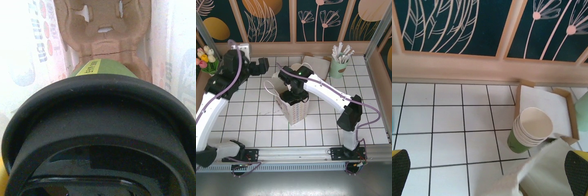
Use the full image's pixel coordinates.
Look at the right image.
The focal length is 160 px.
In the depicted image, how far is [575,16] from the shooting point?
515mm

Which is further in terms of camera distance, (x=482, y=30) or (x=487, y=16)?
(x=482, y=30)

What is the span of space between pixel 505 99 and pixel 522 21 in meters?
0.278

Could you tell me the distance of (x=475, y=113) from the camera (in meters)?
0.563

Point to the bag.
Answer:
[541,171]

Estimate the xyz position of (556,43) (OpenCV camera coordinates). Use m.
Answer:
(0.242, -0.197, 0.592)

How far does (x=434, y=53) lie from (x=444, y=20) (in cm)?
12.6

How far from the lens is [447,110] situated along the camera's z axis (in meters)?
0.544

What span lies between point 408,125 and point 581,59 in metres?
0.705

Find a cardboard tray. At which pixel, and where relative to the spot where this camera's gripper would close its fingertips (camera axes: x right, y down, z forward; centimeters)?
(547, 102), offset (22.1, -1.8, 53.1)

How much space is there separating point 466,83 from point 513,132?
0.291 m

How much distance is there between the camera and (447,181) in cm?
41.8

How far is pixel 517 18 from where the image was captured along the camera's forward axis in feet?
1.606

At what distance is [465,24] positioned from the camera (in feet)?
1.569

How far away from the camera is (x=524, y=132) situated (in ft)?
1.274

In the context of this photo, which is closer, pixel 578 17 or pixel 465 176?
pixel 465 176

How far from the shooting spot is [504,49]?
57.5 centimetres

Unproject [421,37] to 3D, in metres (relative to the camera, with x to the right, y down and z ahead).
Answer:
(-0.210, -0.187, 0.489)
